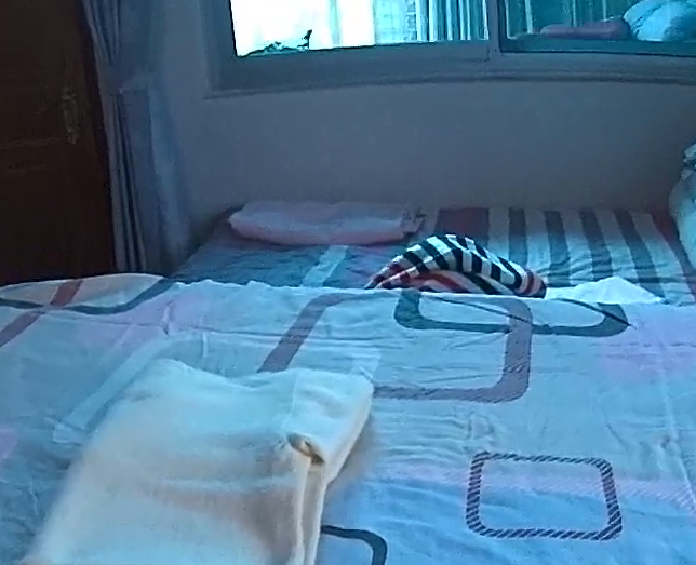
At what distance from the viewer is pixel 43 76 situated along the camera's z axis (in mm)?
2416

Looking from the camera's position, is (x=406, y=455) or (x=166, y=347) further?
(x=166, y=347)

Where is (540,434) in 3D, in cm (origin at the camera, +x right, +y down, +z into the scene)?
(15.1, 11.5, 60.6)

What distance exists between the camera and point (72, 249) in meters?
2.560

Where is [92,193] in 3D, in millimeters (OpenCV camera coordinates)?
(-808, -299, 2482)

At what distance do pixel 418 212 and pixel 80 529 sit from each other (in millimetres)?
1882

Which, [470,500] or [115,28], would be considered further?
[115,28]

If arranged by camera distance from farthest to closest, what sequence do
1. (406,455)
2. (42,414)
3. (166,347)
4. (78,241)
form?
1. (78,241)
2. (166,347)
3. (42,414)
4. (406,455)

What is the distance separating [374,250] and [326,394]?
1391 millimetres

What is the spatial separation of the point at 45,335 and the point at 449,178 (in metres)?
1.634

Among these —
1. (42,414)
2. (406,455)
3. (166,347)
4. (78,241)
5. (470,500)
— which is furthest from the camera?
(78,241)

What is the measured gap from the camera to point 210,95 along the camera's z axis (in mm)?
2382

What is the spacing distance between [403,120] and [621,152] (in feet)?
2.071

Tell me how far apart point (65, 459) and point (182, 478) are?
140mm

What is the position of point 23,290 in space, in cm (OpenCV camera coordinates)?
(-42.4, 0.1, 100.0)

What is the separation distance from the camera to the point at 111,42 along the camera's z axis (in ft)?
7.373

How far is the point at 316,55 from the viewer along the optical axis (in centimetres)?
233.2

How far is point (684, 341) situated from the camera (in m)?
0.753

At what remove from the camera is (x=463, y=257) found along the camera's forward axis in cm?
135.1

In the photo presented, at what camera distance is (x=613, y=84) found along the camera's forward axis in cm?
215.6

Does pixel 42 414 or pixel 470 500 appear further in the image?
pixel 42 414

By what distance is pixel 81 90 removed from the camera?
239.9cm

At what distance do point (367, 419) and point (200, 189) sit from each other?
1.924m
